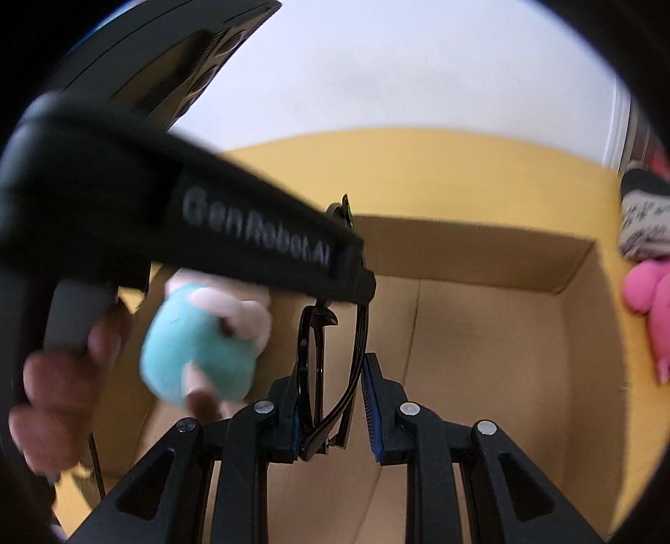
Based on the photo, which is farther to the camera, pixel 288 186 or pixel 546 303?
pixel 288 186

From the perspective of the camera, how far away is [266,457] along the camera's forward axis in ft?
0.21

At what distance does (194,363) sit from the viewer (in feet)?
0.48

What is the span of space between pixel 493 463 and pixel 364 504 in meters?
0.15

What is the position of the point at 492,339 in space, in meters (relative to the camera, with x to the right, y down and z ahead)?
(0.144, 0.046, 0.205)

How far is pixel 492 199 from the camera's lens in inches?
13.06

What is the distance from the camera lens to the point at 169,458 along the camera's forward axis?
1.99 inches

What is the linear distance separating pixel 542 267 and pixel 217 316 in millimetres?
286

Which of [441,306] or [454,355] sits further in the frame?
[441,306]

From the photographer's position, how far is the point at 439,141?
0.48 m

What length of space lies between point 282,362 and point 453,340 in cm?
16.2

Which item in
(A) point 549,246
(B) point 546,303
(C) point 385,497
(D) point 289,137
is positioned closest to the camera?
(C) point 385,497

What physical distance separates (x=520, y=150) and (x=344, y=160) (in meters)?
0.42

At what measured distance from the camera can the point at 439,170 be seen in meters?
0.40

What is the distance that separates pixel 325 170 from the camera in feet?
1.56

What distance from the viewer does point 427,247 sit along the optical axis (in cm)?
22.1

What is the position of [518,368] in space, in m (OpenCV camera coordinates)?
(0.163, 0.071, 0.181)
